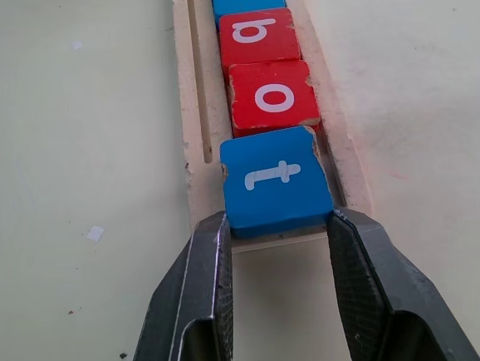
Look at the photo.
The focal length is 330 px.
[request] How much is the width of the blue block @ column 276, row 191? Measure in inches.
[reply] 1.2 inches
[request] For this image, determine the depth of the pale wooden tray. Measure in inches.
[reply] 5.0 inches
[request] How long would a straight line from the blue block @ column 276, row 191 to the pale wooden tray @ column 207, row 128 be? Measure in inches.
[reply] 1.8 inches
